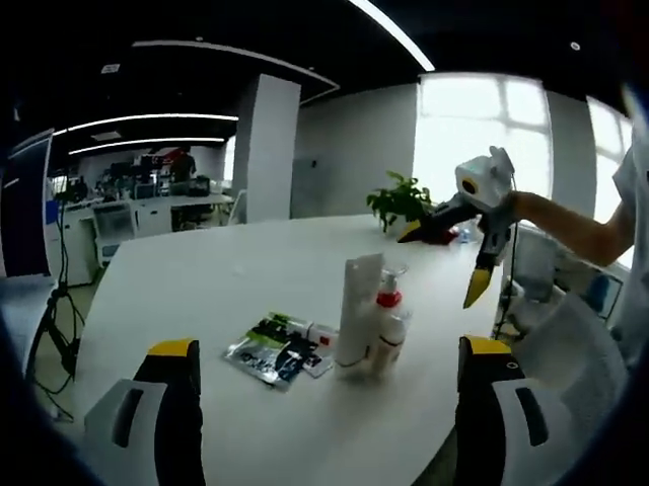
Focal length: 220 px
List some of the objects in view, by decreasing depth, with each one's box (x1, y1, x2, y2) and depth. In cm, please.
green potted plant: [366, 171, 432, 233], 105.5 cm
clear pump bottle: [368, 270, 412, 379], 23.4 cm
white squeeze tube: [335, 253, 384, 378], 22.4 cm

